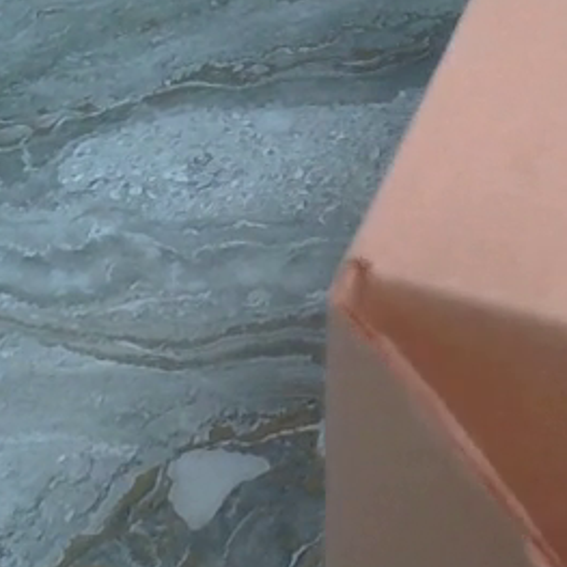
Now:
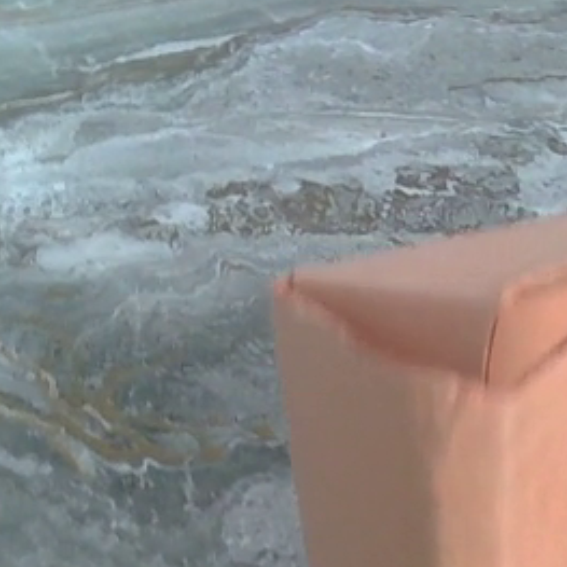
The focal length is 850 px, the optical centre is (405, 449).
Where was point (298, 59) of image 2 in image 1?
out of view
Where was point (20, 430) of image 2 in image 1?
out of view
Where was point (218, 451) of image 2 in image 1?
[47, 128]
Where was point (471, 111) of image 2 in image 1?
out of view
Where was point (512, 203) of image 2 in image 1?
out of view
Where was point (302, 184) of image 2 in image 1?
out of view
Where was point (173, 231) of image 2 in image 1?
out of view
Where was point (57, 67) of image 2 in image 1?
out of view
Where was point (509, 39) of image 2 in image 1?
out of view
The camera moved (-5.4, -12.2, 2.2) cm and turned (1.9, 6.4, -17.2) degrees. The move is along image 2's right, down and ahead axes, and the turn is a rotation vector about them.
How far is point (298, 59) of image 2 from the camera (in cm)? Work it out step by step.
Same point in image 1: out of view, so can't triangulate
Depth ≈ 33.7 cm
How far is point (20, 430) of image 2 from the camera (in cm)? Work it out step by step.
Same point in image 1: out of view, so can't triangulate
Depth ≈ 21.5 cm
